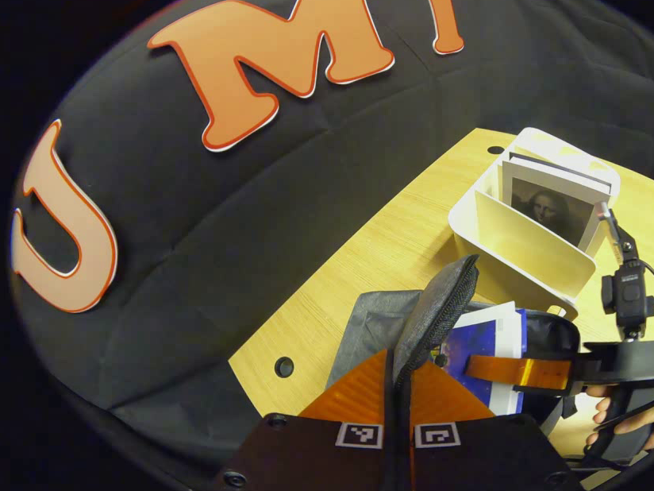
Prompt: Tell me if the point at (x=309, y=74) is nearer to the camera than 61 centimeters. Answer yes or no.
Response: yes

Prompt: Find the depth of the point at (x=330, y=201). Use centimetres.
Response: It's 52.9 centimeters away.

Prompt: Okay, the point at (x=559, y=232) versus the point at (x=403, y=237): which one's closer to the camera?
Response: The point at (x=559, y=232) sits closer.

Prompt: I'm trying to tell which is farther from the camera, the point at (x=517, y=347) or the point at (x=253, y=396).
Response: Farther: the point at (x=253, y=396)

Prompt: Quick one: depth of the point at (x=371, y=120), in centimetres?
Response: About 45.2 centimeters.

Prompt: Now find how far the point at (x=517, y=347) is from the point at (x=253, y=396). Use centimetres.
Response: About 60.2 centimeters apart.

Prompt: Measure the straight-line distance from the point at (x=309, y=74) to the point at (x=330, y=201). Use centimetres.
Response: About 29.6 centimeters, straight-line.

